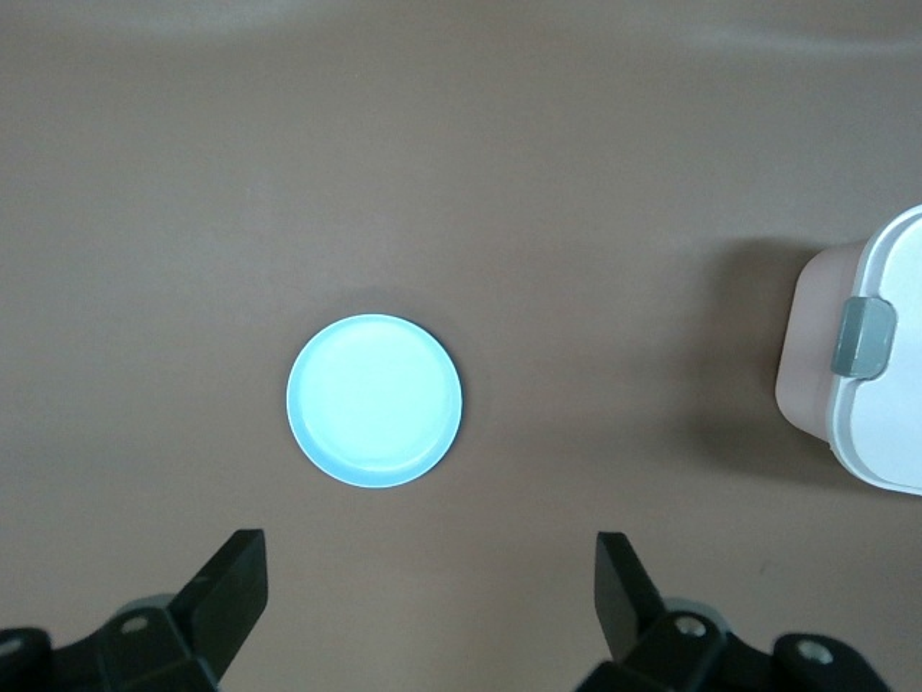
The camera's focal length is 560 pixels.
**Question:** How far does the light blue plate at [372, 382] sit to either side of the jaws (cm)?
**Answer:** left: 9.1 centimeters

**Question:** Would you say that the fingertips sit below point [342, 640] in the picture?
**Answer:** no

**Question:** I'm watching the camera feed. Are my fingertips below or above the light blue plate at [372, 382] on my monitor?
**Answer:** below

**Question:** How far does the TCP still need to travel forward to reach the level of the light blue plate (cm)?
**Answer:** 44.0 centimeters

